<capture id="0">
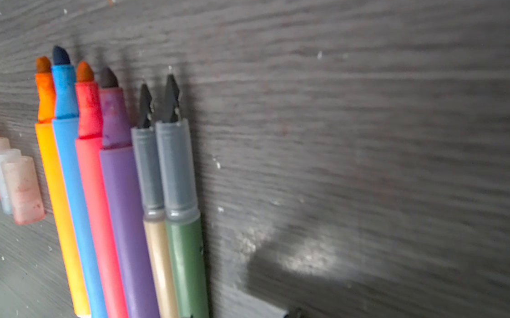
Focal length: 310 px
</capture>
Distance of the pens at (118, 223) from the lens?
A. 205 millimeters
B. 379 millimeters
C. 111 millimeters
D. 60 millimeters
C. 111 millimeters
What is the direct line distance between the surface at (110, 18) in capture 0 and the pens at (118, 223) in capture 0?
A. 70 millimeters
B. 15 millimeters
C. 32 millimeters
A. 70 millimeters
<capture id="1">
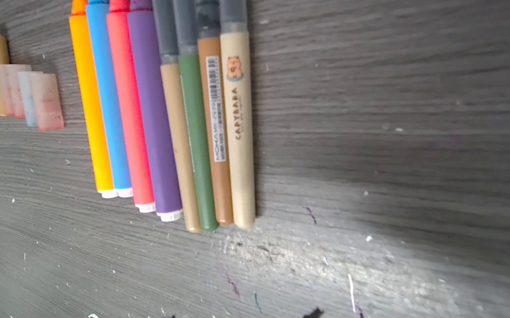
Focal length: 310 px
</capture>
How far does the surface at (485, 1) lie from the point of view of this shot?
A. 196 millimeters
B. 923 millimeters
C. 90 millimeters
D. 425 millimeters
C. 90 millimeters
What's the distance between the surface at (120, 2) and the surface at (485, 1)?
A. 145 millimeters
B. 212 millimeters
A. 145 millimeters
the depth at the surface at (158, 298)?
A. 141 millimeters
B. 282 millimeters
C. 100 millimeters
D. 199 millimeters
D. 199 millimeters
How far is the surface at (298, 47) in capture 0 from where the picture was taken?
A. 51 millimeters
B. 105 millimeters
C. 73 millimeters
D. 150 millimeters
C. 73 millimeters
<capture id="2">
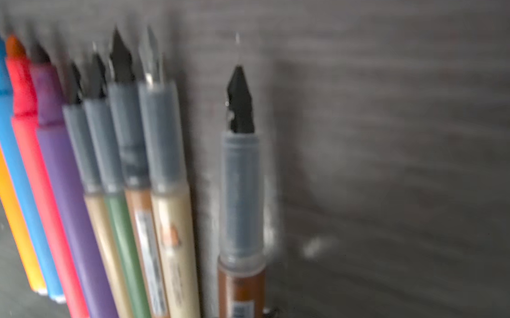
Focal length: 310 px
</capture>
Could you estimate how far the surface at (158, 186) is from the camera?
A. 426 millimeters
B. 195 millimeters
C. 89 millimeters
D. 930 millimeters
C. 89 millimeters
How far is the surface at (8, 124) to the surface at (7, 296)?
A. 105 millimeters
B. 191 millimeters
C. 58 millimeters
B. 191 millimeters
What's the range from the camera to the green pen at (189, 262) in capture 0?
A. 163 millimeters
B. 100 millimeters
B. 100 millimeters
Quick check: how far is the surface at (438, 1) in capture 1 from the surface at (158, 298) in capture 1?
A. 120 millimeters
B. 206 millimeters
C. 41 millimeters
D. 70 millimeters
B. 206 millimeters
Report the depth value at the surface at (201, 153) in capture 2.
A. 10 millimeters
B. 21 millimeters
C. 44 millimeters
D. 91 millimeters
D. 91 millimeters
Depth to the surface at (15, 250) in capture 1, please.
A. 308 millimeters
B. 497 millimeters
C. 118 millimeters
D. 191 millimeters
A. 308 millimeters
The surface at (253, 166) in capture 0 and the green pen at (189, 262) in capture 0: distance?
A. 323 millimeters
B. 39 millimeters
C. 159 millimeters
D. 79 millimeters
B. 39 millimeters
